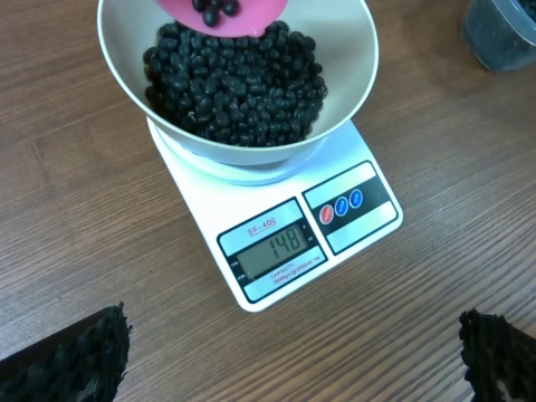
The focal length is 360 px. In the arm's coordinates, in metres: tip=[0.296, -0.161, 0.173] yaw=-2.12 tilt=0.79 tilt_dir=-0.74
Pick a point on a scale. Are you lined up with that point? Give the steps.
Scale: pixel (289, 213)
Going straight down, the gripper lands at: (255, 321)
Error right in the image ≈ 0.020 m
Error up in the image ≈ 0.078 m
Image right, in the arm's axes = (cos(yaw), sin(yaw)) = (cos(-2.12), sin(-2.12)) = (-0.522, -0.853)
Image up, in the arm's axes = (-sin(yaw), cos(yaw)) = (0.853, -0.522)
Move = error right * image right + error up * image up = 0.020 * (-0.522, -0.853) + 0.078 * (0.853, -0.522) = (0.056, -0.058) m
Target = tip + move = (0.296, -0.161) + (0.056, -0.058) = (0.352, -0.219) m
Distance to move = sqrt(0.056^2 + (-0.058)^2) = 0.081 m
Lined up (within 0.02 m)? 0.081 >= 0.02, so no
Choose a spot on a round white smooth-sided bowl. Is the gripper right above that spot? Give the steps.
Round white smooth-sided bowl: pixel (334, 21)
Going straight down, the gripper lands at: (255, 321)
Error right in the image ≈ 0.041 m
Error up in the image ≈ 0.213 m
Image right, in the arm's axes = (cos(yaw), sin(yaw)) = (cos(-2.12), sin(-2.12)) = (-0.522, -0.853)
Image up, in the arm's axes = (-sin(yaw), cos(yaw)) = (0.853, -0.522)
Move = error right * image right + error up * image up = 0.041 * (-0.522, -0.853) + 0.213 * (0.853, -0.522) = (0.160, -0.146) m
Target = tip + move = (0.296, -0.161) + (0.160, -0.146) = (0.456, -0.307) m
Distance to move = sqrt(0.160^2 + (-0.146)^2) = 0.217 m
Lined up (within 0.02 m)? 0.217 >= 0.02, so no
